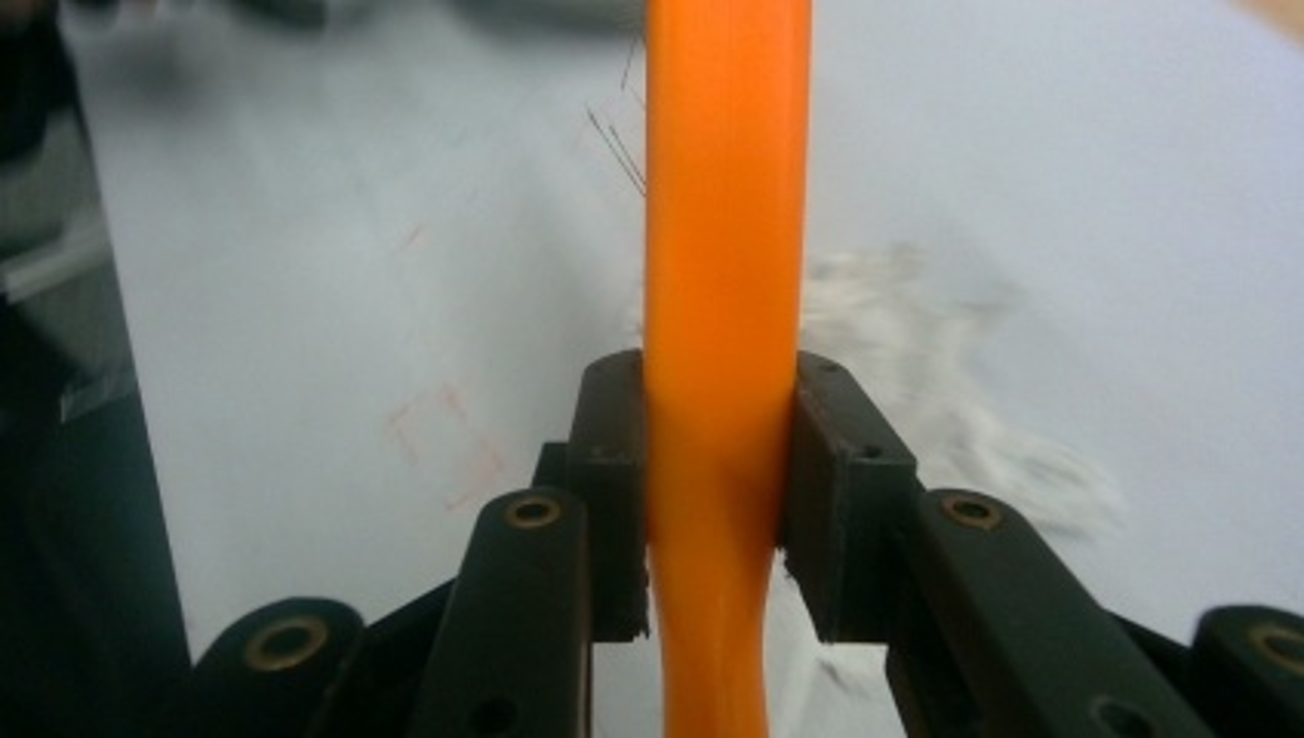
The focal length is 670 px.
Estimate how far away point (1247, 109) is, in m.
0.283
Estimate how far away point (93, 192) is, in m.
0.305
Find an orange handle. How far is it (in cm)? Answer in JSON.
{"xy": [727, 47], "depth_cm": 8.1}
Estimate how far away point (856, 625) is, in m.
0.078
